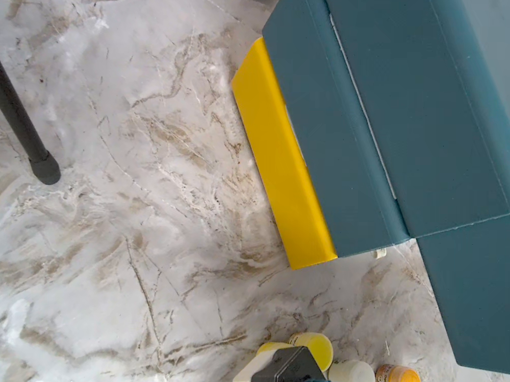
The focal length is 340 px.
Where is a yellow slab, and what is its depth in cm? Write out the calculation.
Position in the image: (296, 206)
Opposite edges: (245, 58), (315, 264)
Apparent span = √((315 − 245)² + (264 − 58)²) = 218 px
Real span ≈ 19.8 cm
Depth = focal length × real span / apparent span = 340 × 19.8 / 218 = 30.9 cm
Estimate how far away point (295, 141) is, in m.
0.304
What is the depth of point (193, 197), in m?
0.334
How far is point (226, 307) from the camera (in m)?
0.325
